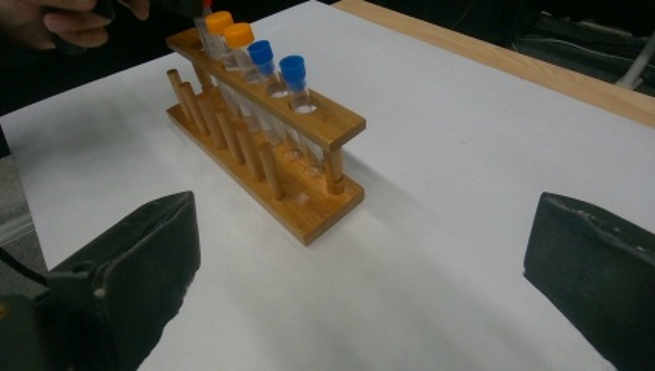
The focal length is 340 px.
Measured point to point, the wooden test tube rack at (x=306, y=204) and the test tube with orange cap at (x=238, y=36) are 13.6 centimetres apart.
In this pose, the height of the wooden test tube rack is 8.6 centimetres.
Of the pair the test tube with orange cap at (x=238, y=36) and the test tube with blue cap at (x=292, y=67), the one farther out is the test tube with orange cap.
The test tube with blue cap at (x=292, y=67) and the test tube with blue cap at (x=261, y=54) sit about 3.4 centimetres from each other.
